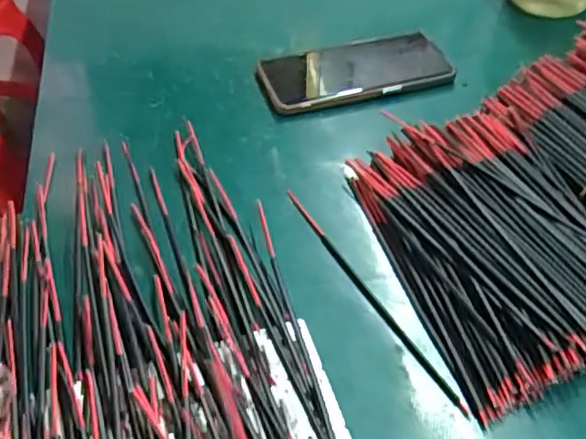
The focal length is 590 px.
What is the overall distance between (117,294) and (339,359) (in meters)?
0.14

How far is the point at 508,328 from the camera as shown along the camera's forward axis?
32.9cm

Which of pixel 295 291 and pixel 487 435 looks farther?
pixel 295 291

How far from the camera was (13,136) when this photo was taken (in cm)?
158.0

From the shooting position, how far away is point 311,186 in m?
0.43

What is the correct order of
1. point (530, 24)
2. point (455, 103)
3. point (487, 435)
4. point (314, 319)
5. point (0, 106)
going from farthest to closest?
point (0, 106) > point (530, 24) > point (455, 103) > point (314, 319) > point (487, 435)

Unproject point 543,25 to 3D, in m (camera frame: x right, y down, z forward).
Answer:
(0.261, -0.202, 0.599)

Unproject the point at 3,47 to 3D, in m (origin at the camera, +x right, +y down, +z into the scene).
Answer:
(-0.717, -0.428, 1.480)

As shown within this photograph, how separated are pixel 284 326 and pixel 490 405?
0.12m

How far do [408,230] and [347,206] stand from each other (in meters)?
0.05

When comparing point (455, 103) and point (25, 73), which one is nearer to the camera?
point (455, 103)

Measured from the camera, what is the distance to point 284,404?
0.31 metres

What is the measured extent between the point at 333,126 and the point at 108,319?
0.24m

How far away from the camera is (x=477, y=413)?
30.9 cm

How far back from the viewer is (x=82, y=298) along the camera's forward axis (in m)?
0.34

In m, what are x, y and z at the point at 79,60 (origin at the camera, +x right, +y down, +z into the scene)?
(-0.605, -0.452, 1.691)

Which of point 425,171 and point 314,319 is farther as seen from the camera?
point 425,171

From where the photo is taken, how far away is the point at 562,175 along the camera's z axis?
407 millimetres

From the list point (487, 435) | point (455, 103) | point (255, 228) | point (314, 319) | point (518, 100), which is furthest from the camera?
point (455, 103)

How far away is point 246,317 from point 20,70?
5.069 ft

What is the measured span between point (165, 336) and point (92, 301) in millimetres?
49

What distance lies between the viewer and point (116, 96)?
157.2 centimetres

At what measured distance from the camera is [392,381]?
32.2cm
